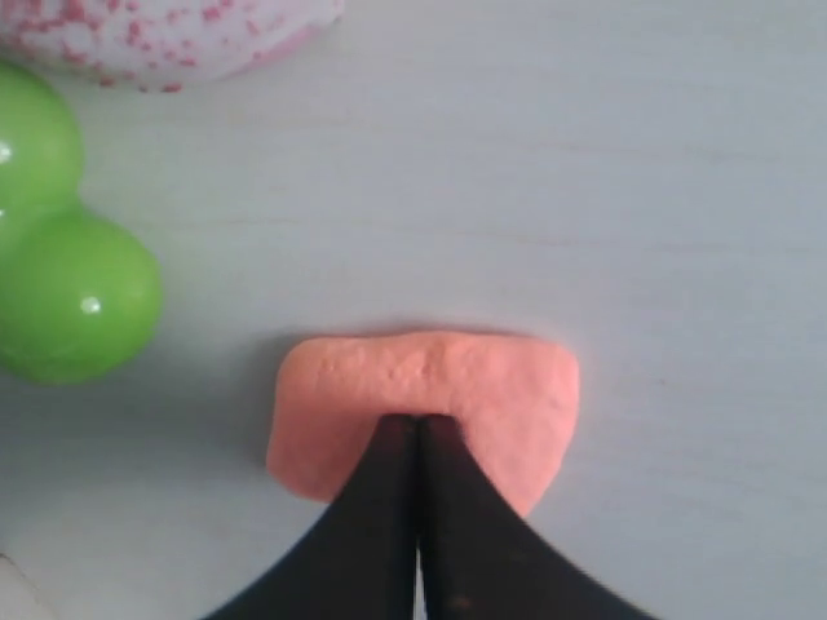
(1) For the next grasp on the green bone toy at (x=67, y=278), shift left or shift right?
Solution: left
